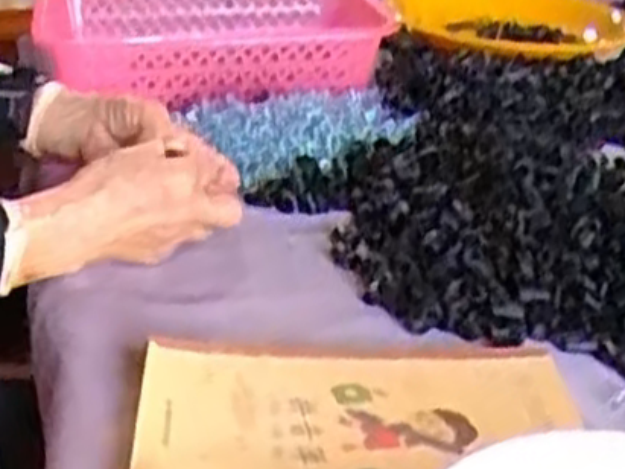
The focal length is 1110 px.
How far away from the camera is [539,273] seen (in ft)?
2.080

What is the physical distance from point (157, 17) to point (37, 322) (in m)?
0.415

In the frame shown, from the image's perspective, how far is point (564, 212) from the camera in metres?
0.655

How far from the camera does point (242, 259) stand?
0.686m

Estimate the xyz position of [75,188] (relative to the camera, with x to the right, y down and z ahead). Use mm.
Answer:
(-134, -26, 618)

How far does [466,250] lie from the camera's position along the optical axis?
0.652 m

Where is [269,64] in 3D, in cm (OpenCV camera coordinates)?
(-3.4, -13.4, 87.6)

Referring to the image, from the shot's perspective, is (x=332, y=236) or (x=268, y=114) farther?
(x=268, y=114)

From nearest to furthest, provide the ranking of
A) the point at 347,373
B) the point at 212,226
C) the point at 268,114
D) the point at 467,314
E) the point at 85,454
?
the point at 85,454 → the point at 347,373 → the point at 467,314 → the point at 212,226 → the point at 268,114

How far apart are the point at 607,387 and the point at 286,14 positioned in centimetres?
54.9

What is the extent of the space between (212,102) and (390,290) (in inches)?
11.33

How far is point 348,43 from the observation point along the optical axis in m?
0.892

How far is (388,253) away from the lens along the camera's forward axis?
0.670m

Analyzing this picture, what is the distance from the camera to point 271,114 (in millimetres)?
825

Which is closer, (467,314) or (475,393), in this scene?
(475,393)

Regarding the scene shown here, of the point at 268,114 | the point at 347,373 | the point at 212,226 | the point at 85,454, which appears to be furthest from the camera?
the point at 268,114

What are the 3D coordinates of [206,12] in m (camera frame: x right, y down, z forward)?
(-0.094, -0.197, 0.978)

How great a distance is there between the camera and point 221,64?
862 mm

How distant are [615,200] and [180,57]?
35.6 centimetres

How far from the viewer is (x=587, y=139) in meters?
0.844

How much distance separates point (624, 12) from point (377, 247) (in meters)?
0.514

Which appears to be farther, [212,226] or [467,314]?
[212,226]

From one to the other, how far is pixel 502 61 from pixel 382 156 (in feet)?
0.666
